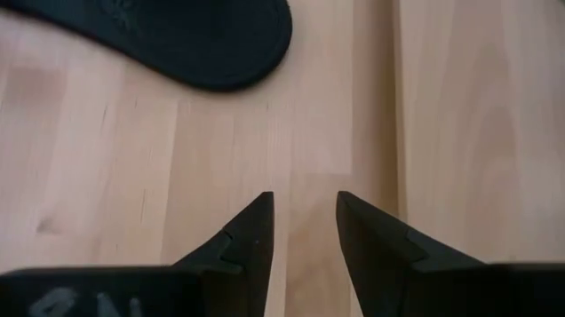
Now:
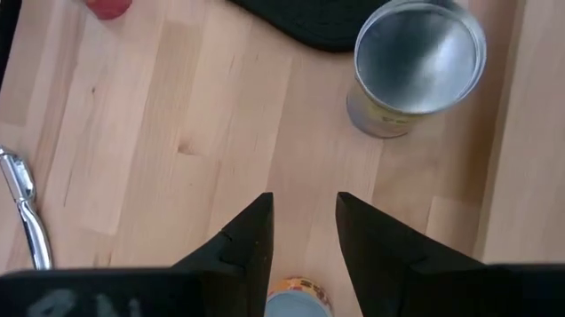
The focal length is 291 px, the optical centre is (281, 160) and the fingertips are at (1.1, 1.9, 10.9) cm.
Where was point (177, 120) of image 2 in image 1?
[34, 190]
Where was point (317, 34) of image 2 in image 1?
[202, 72]
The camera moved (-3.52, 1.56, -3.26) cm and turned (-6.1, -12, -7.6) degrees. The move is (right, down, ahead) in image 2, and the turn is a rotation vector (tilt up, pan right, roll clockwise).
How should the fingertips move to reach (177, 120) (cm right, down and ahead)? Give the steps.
Same point in image 1: (34, 190)
Lens distortion: small
Corrected for the turn = (34, 190) rotated by (6.1, 12, 7.6) degrees = (124, 132)
Disparity in x = 124 - 177 = -53 px
Pixels from centre = 124 - 281 = -157 px
Depth = (focal length · move right - pixels from centre · move ahead) / disparity = (291 · (-3.52) - (-157) · (-3.26)) / (-53) = (-1024.32 - 511.82) / (-53) = -1536.14 / (-53) = 29.0 cm
Right of the camera = (x - centre x) · depth / focal length = (177 - 281) · 29.0 / 291 = -10.4 cm
Down from the camera = (y - centre y) · depth / focal length = (120 - 160) · 29.0 / 291 = -4.0 cm
Offset = (right, down, depth) - fingertips = (-10.4, -4.0, 29.0) - (1.1, 1.9, 10.9) = (-11.5, -5.9, 18.1) cm
Between the fingers? no
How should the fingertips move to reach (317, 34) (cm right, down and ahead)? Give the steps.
Same point in image 1: (202, 72)
Lens distortion: small
Corrected for the turn = (202, 72) rotated by (6.1, 12, 7.6) degrees = (277, 34)
Disparity in x = 277 - 317 = -40 px
Pixels from centre = 277 - 281 = -4 px
Depth = (focal length · move right - pixels from centre · move ahead) / disparity = (291 · (-3.52) - (-4) · (-3.26)) / (-40) = (-1024.32 - 13.04) / (-40) = -1037.36 / (-40) = 25.9 cm
Right of the camera = (x - centre x) · depth / focal length = (317 - 281) · 25.9 / 291 = 3.2 cm
Down from the camera = (y - centre y) · depth / focal length = (34 - 160) · 25.9 / 291 = -11.2 cm
Offset = (right, down, depth) - fingertips = (3.2, -11.2, 25.9) - (1.1, 1.9, 10.9) = (2.1, -13.1, 15.0) cm
Between the fingers? no
